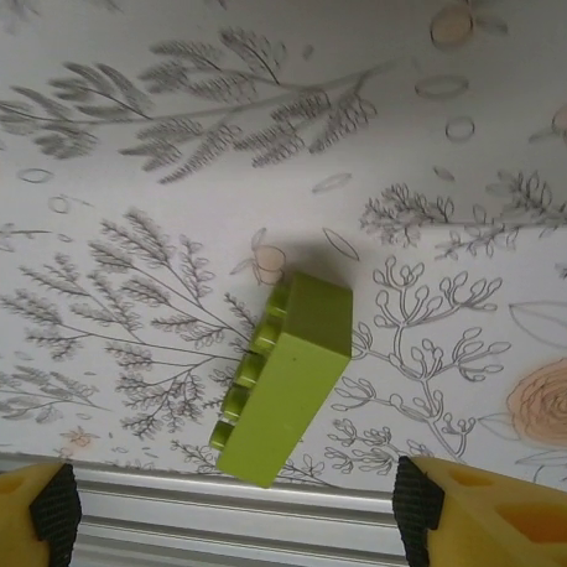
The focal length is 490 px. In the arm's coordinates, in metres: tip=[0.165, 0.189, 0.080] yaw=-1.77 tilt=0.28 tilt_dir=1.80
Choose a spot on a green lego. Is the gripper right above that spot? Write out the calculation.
Green lego: at (298, 347)
Where the gripper would land: (272, 352)
Gap right in the image ≈ 0.007 m
Gap up in the image ≈ 0.002 m
Image right, in the arm's axes = (cos(yaw), sin(yaw)) = (cos(-1.77), sin(-1.77)) = (-0.198, -0.980)
Image up, in the arm's axes = (-sin(yaw), cos(yaw)) = (0.980, -0.198)
Move = gap right * image right + gap up * image up = 0.007 * (-0.198, -0.980) + 0.002 * (0.980, -0.198) = (0.001, -0.007) m
New position = tip + move = (0.165, 0.189) + (0.001, -0.007) = (0.166, 0.182) m
Distance to move = sqrt(0.001^2 + (-0.007)^2) = 0.007 m
Lined up (within 0.02 m)? 0.007 < 0.02, so yes
